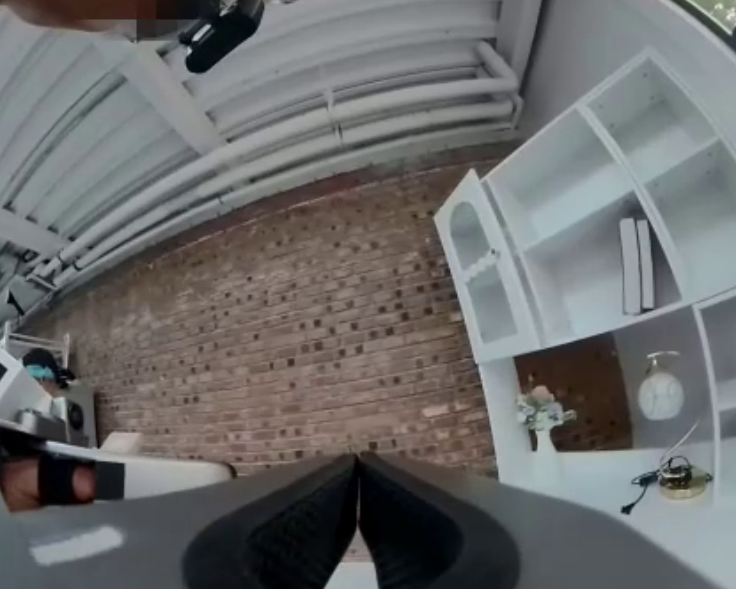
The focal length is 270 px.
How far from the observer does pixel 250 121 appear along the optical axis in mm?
1492

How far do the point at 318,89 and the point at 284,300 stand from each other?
128.3 centimetres

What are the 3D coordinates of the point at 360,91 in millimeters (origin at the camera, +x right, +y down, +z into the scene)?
(-32, -1237, 1438)

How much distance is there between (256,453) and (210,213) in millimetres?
1617

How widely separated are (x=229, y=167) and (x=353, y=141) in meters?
0.745

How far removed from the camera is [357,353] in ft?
4.218

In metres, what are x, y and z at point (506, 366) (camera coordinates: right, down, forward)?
(0.584, 0.293, 1.033)

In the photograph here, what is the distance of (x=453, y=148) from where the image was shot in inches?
62.40

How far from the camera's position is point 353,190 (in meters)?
1.583

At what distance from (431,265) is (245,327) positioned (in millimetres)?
1075

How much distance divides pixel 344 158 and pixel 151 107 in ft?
4.051

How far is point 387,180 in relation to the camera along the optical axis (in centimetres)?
157.1

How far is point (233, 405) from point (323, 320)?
699 mm

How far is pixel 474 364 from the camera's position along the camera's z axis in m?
1.190

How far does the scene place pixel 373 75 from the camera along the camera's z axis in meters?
1.364

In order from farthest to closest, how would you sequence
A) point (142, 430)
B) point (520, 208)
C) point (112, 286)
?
point (112, 286) → point (142, 430) → point (520, 208)

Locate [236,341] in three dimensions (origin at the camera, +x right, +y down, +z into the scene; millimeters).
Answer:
(-745, 259, 1403)

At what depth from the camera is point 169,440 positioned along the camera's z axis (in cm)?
127.4

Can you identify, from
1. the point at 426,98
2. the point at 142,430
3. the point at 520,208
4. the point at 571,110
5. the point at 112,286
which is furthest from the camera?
the point at 112,286

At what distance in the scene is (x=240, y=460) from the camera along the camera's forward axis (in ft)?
3.918

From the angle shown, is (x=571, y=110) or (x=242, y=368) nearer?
(x=571, y=110)

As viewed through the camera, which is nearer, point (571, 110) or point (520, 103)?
point (571, 110)

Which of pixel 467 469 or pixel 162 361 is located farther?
pixel 162 361
